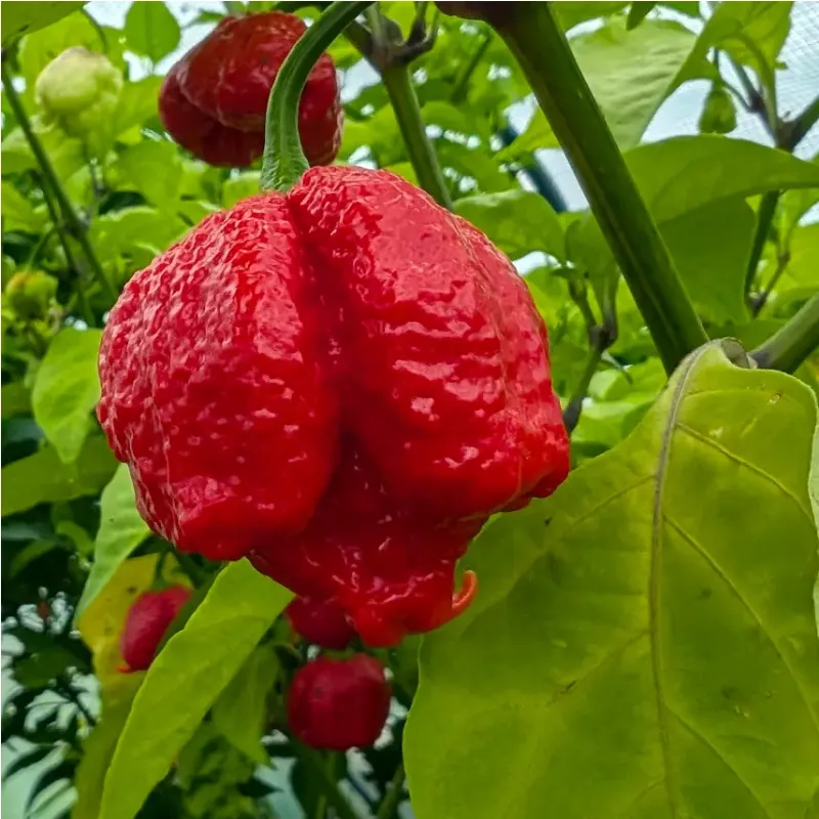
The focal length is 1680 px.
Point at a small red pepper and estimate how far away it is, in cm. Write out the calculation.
Position in the image: (243, 91)
Endpoints: (161, 93), (337, 91)
Size in the image = √((337 - 161)² + (93 - 91)²) = 176 px
Real size ≈ 3.4 cm
Distance from the camera = focal length × real size / size in the image = 1680 × 3.4 / 176 = 32.5 cm
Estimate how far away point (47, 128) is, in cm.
44.6
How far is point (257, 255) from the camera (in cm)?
22.1
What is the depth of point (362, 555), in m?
0.223
